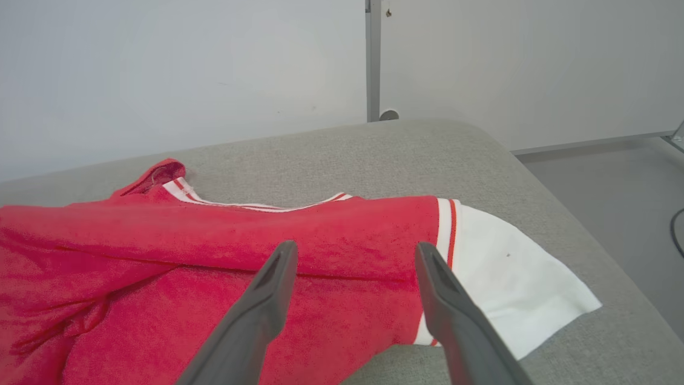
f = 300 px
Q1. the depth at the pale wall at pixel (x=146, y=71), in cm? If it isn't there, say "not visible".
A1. 48.6 centimetres

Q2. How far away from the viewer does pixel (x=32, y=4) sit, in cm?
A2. 40.9 centimetres

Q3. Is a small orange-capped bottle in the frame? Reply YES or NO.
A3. NO

